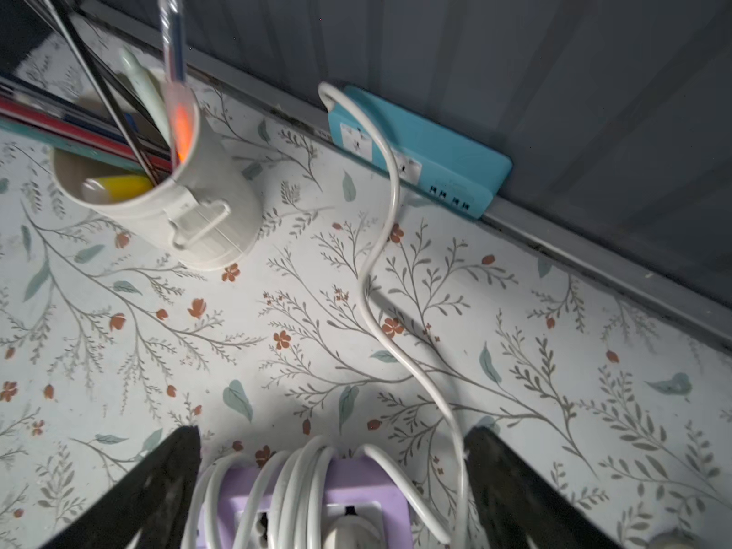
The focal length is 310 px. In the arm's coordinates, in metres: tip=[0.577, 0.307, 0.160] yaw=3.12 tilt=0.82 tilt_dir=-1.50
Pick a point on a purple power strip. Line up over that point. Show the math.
Purple power strip: pixel (357, 481)
Spot straight below the gripper: (356, 414)
Error right in the picture ≈ 0.003 m
Error up in the picture ≈ -0.029 m
Picture right, in the arm's axes = (cos(yaw), sin(yaw)) = (cos(3.12), sin(3.12)) = (-1.000, 0.022)
Picture up, in the arm's axes = (-sin(yaw), cos(yaw)) = (-0.022, -1.000)
Move = error right · picture right + error up · picture up = 0.003 · (-1.000, 0.022) + (-0.029) · (-0.022, -1.000) = (-0.002, 0.029) m
Target = tip + move = (0.577, 0.307) + (-0.002, 0.029) = (0.575, 0.336) m
Length of the move = √((-0.002)² + 0.029²) = 0.029 m
Lined up before moving (within 0.02 m)? 0.029 ≥ 0.02, so no
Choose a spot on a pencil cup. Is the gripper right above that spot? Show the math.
Pencil cup: pixel (195, 216)
Spot straight below the gripper: (356, 414)
Error right in the picture ≈ -0.095 m
Error up in the picture ≈ 0.109 m
Picture right, in the arm's axes = (cos(yaw), sin(yaw)) = (cos(3.12), sin(3.12)) = (-1.000, 0.022)
Picture up, in the arm's axes = (-sin(yaw), cos(yaw)) = (-0.022, -1.000)
Move = error right · picture right + error up · picture up = -0.095 · (-1.000, 0.022) + 0.109 · (-0.022, -1.000) = (0.093, -0.111) m
Target = tip + move = (0.577, 0.307) + (0.093, -0.111) = (0.670, 0.196) m
Length of the move = √(0.093² + (-0.111)²) = 0.145 m
Lined up (within 0.02 m)? 0.145 ≥ 0.02, so no
